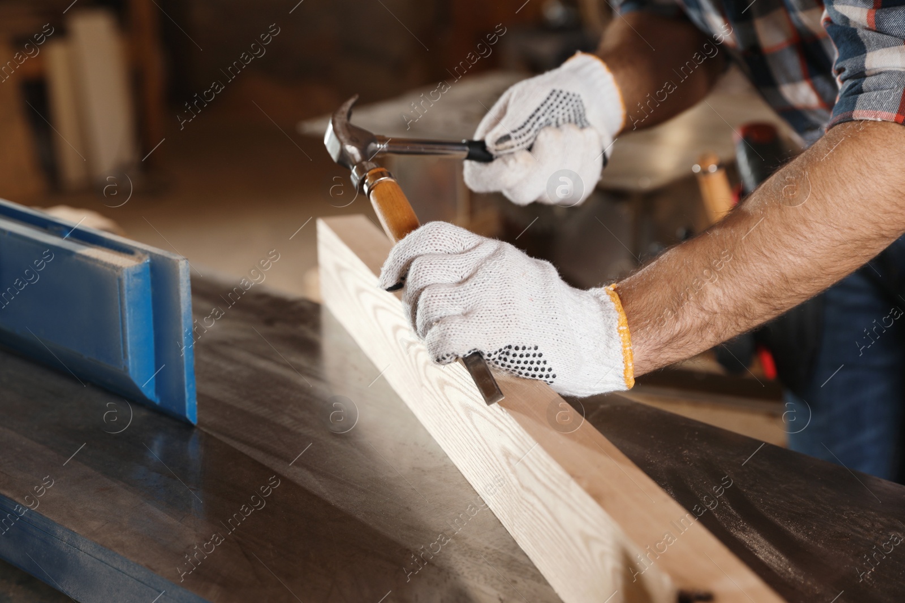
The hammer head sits 81 cm from the camera.
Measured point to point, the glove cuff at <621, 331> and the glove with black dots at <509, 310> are 9 cm apart.
